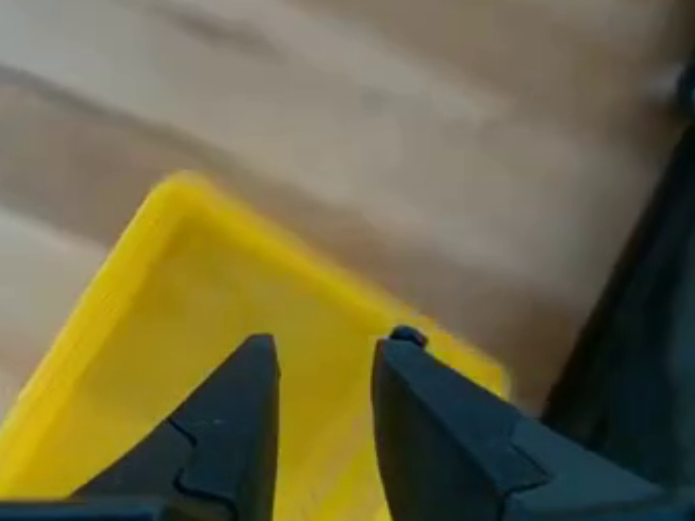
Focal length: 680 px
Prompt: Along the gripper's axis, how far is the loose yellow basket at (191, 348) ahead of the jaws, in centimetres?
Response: 12.1 centimetres

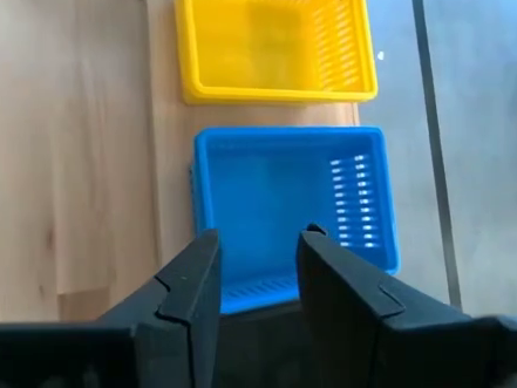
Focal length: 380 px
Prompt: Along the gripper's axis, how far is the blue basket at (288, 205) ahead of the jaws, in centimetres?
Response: 22.7 centimetres

